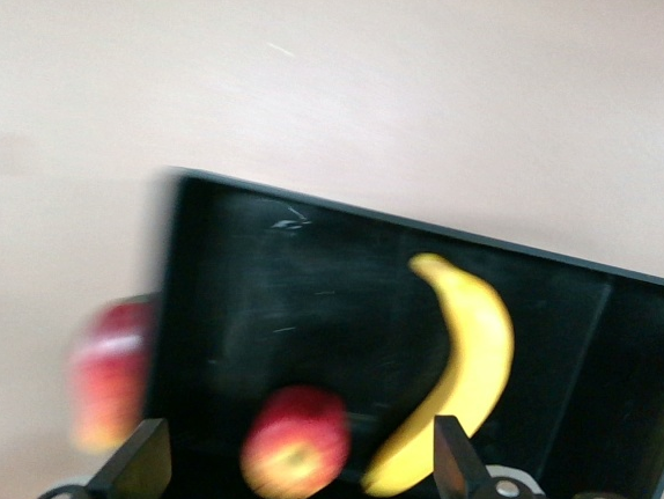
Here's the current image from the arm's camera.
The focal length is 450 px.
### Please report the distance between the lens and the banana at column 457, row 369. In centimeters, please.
Its depth is about 33.5 cm.

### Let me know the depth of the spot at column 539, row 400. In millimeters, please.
Around 363 mm.

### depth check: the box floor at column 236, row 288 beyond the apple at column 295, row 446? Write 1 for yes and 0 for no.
1

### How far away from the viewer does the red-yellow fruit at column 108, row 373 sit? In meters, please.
It's 0.309 m away.

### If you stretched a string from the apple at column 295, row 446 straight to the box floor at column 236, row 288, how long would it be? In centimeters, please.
The distance is about 12.4 cm.

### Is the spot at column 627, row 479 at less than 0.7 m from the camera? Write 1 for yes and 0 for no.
1

